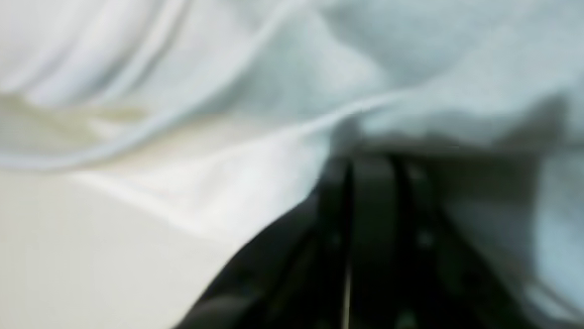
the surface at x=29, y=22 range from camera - 139mm
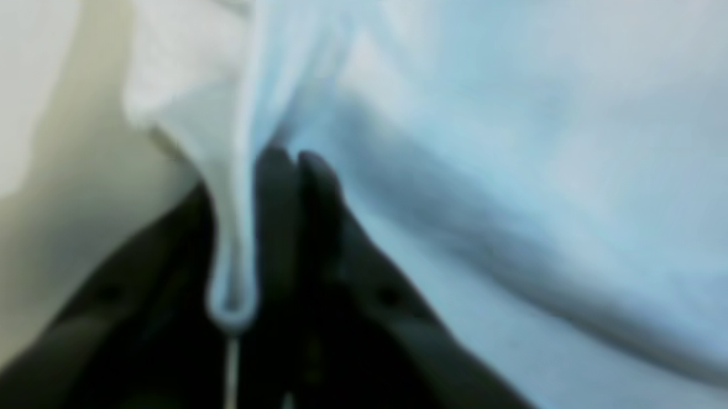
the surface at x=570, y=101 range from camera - 136mm
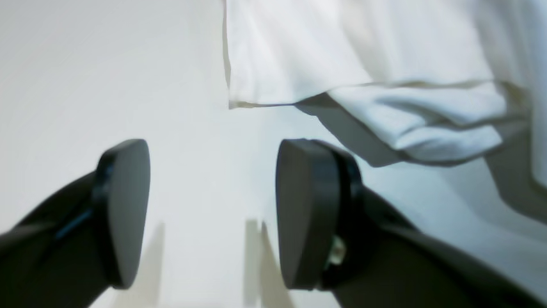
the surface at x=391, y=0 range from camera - 209mm
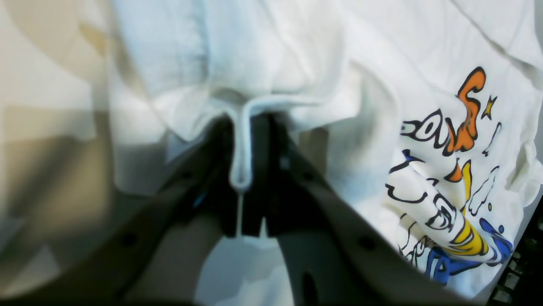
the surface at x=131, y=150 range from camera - 109mm
